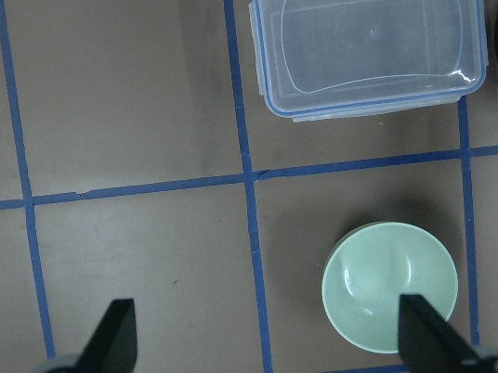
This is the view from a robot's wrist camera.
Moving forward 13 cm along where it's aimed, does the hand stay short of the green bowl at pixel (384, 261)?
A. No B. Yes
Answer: B. Yes
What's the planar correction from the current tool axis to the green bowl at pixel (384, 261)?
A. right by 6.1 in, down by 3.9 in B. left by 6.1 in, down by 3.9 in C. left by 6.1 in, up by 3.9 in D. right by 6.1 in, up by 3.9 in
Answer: A. right by 6.1 in, down by 3.9 in
